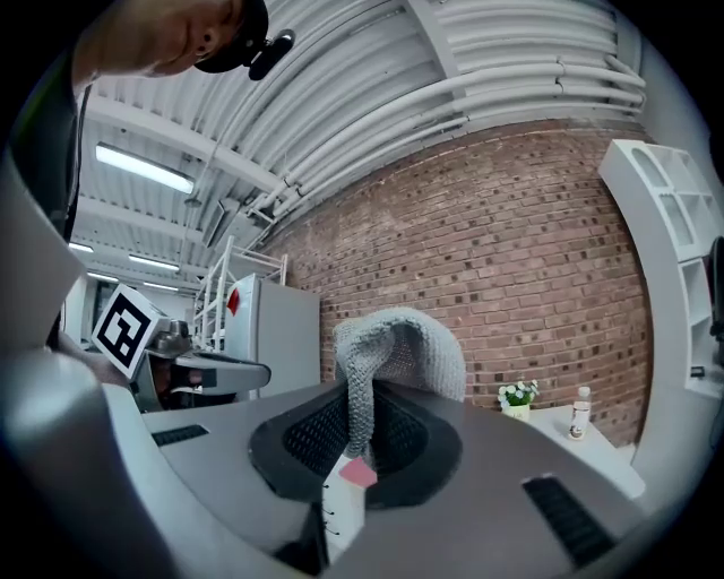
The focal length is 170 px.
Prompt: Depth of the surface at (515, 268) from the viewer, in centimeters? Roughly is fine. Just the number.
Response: 69

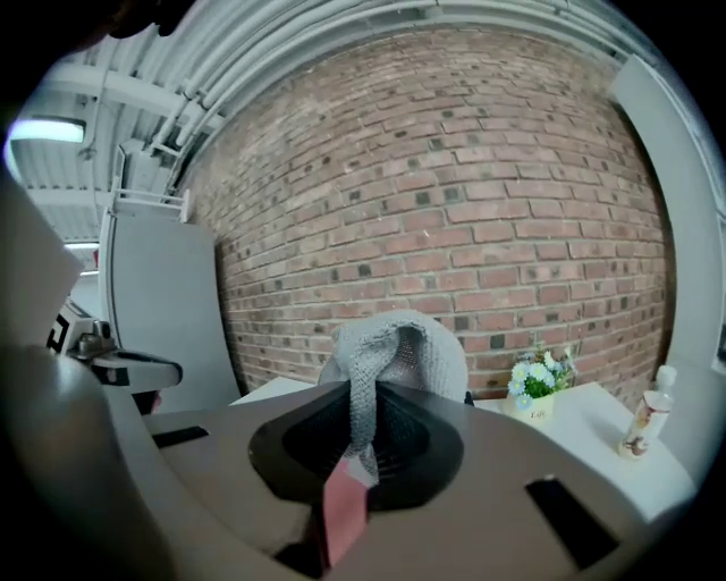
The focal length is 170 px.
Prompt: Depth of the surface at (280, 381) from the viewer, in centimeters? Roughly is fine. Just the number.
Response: 63

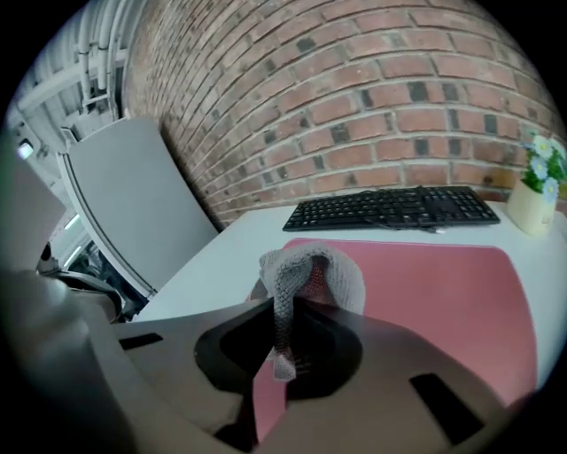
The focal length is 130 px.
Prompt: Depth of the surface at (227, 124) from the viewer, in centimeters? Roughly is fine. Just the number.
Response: 36

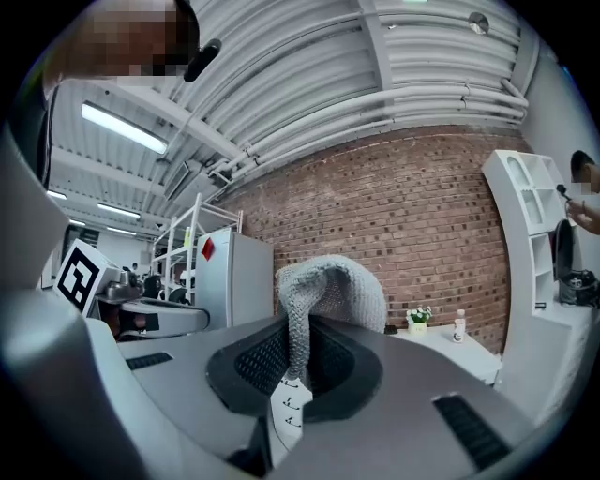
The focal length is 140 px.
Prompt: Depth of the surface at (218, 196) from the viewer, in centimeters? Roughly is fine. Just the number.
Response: 218

